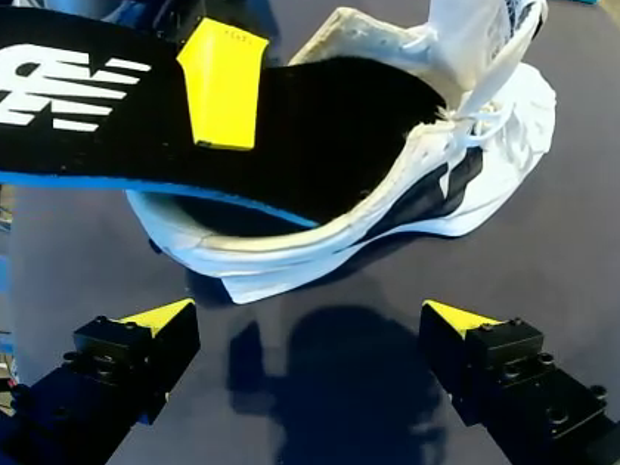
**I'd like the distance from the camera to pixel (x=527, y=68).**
It's roughly 16.5 cm from the lens.

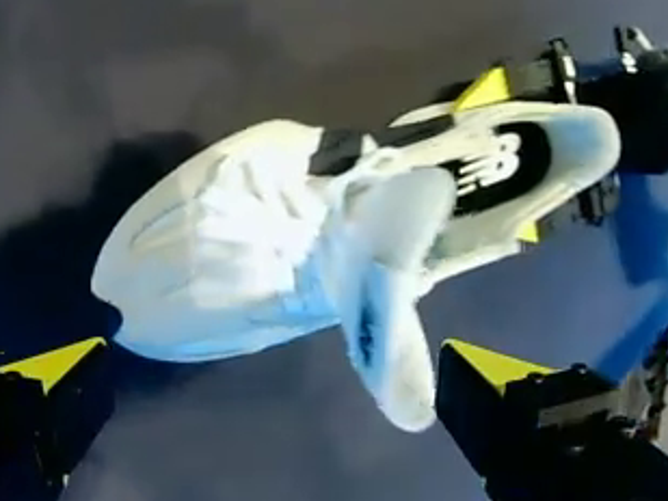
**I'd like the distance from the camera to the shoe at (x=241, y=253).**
It's roughly 19.0 cm from the lens.

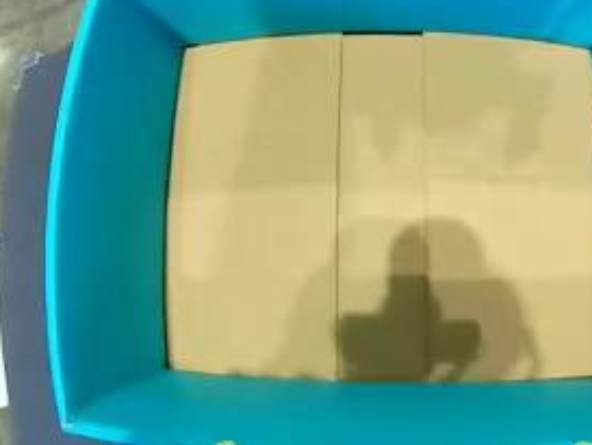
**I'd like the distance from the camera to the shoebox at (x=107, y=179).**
It's roughly 30.0 cm from the lens.

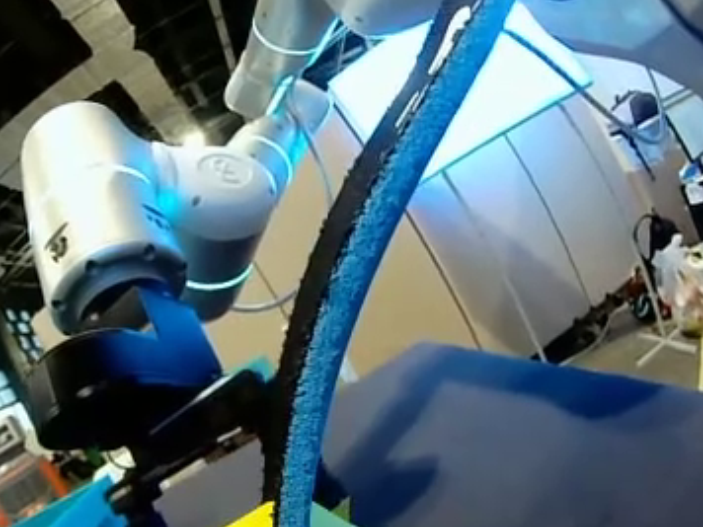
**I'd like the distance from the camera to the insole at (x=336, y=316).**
It's roughly 6.4 cm from the lens.

